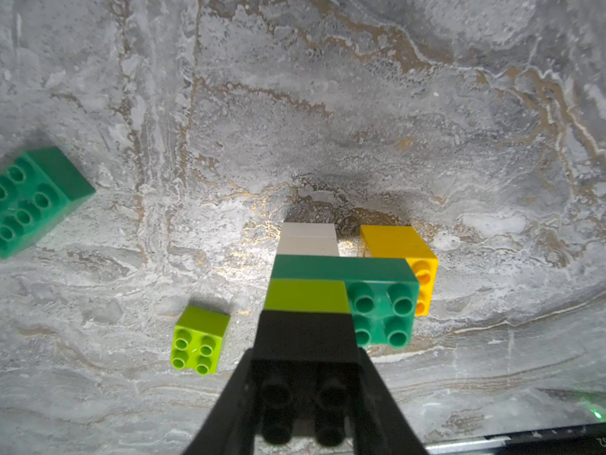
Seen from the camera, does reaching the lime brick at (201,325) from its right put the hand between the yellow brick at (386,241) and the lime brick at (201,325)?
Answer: Yes.
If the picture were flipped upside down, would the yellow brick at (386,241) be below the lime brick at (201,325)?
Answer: Yes.
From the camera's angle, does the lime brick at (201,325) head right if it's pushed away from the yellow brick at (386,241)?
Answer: No.
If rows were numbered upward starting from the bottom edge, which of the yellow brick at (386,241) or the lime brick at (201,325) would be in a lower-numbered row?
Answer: The lime brick.
